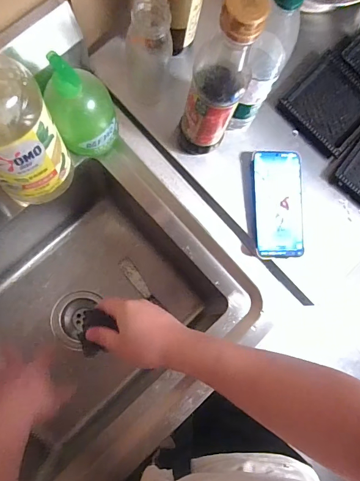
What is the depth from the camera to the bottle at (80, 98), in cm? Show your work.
Edges: (54, 51), (101, 156)
Actual span across the view ≈ 14.8 cm
Span in the image = √((101 - 54)² + (156 - 51)²) = 115 px
Focal length ≈ 370 px
Depth = focal length · actual span / span in the image = 370 · 14.8 / 115 = 47.6 cm
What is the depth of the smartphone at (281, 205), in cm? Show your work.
Edges: (276, 151), (280, 258)
Actual span across the view ≈ 16.4 cm
Span in the image = √((280 - 276)² + (258 - 151)²) = 107 px
Depth = focal length · actual span / span in the image = 370 · 16.4 / 107 = 56.7 cm
